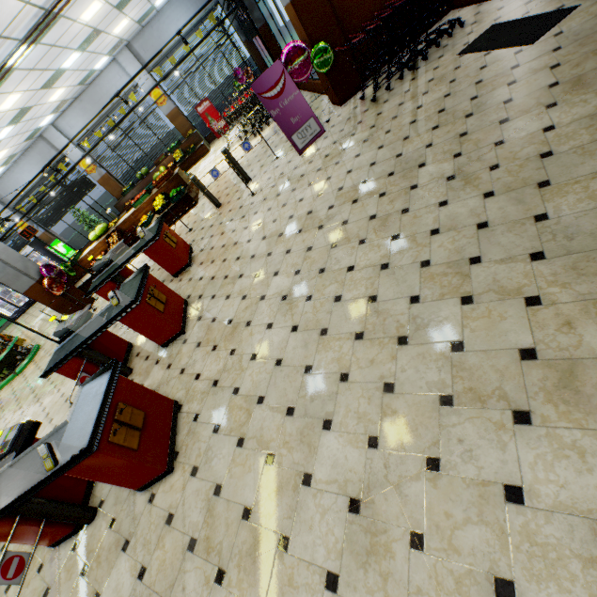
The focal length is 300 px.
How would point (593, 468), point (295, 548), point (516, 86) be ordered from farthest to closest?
point (516, 86) > point (295, 548) > point (593, 468)

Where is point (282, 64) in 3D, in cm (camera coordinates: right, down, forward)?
(-34, -493, 634)

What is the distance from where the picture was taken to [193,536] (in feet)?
8.81

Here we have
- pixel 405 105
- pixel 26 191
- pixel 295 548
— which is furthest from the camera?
pixel 26 191

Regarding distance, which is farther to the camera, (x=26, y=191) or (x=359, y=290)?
(x=26, y=191)

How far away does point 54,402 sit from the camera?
21.6 feet

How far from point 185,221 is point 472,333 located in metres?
9.04

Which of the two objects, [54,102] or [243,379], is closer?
[243,379]

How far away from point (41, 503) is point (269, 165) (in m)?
7.66

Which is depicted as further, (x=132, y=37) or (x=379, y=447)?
(x=132, y=37)

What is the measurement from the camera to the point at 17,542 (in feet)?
11.0

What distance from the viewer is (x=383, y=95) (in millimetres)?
6358

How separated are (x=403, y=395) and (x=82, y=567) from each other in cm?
389

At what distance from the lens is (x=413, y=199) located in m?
3.74

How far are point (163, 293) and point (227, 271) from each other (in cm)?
116

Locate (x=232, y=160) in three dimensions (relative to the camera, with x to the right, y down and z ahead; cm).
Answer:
(-167, -351, 764)

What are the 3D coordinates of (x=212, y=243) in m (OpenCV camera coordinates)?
(-1.95, -1.24, 6.86)

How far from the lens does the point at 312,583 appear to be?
1.98 meters

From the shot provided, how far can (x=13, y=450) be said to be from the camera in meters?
3.45

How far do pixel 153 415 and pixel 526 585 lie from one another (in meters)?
3.44

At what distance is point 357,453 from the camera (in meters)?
2.30

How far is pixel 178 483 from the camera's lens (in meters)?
3.16

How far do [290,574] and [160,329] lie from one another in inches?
149
